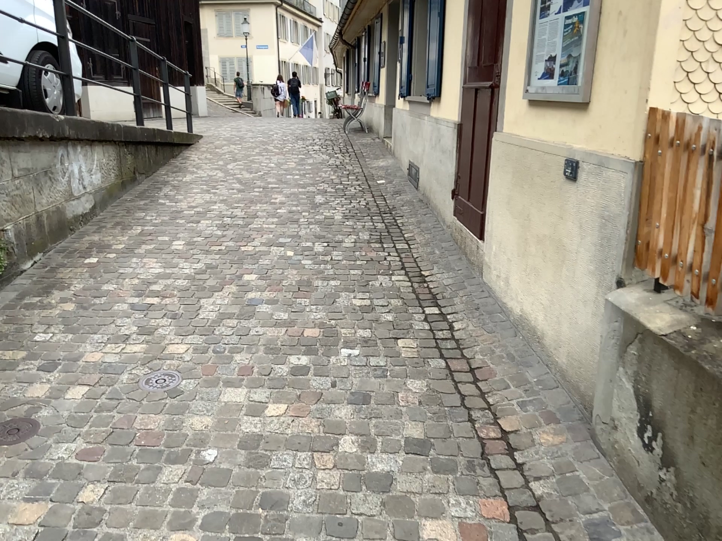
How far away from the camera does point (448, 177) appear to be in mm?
4898

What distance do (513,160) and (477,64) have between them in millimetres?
1047

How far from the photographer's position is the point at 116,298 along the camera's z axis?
3580 mm

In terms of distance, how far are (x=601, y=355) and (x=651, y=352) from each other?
0.36 m

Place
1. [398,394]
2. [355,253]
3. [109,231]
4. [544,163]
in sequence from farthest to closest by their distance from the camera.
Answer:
[109,231]
[355,253]
[544,163]
[398,394]

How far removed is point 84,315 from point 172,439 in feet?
4.50

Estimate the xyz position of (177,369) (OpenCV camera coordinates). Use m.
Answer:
(-0.83, 0.46, 2.82)

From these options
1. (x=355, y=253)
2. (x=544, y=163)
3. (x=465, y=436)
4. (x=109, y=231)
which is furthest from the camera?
(x=109, y=231)

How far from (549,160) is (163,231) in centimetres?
330

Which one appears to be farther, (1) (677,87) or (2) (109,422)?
(2) (109,422)

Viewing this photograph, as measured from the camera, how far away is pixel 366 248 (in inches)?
180

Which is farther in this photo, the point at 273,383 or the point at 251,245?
the point at 251,245

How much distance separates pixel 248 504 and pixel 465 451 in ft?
2.75

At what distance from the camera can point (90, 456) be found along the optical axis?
2199 mm

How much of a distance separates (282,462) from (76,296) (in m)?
2.06

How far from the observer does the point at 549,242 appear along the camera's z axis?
2.79 m

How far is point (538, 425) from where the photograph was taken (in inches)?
95.4

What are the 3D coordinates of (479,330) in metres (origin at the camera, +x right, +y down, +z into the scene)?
(0.67, 0.32, 3.23)

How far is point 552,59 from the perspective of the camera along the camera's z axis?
2762 mm

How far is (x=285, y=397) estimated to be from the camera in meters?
2.60

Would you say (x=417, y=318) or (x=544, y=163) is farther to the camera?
(x=417, y=318)

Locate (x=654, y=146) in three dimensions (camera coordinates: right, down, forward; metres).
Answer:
(0.98, -0.41, 1.96)

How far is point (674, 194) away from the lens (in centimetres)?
186
